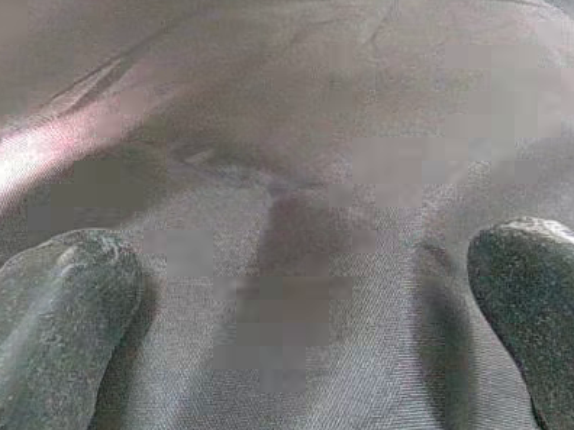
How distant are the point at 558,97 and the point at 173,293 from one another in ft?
0.43

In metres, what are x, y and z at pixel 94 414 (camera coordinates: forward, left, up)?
(0.093, 0.031, -0.032)

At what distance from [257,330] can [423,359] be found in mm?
30

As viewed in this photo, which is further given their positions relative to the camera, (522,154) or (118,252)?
(522,154)

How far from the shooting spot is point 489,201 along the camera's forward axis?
13.5cm

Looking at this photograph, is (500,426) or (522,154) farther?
(522,154)

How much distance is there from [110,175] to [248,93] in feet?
0.15

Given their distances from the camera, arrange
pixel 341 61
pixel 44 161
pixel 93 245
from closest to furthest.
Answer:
pixel 93 245
pixel 44 161
pixel 341 61

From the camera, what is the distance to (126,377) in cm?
9.8

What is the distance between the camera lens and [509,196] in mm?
137

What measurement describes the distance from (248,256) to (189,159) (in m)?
0.03

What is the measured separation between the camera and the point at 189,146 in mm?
138

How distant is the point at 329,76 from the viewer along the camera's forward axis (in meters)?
0.17

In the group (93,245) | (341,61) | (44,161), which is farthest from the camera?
(341,61)

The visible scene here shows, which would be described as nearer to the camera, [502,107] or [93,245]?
[93,245]

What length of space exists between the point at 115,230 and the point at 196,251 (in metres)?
0.02

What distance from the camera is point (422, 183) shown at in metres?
0.13

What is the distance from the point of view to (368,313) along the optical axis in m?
0.11

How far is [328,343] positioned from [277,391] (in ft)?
0.04

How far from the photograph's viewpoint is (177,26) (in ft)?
0.60

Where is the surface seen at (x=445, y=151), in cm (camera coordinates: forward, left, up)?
(14.1, -3.8, 1.5)

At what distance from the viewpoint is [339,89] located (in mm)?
164

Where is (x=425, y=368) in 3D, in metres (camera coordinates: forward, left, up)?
(0.103, -0.024, -0.026)
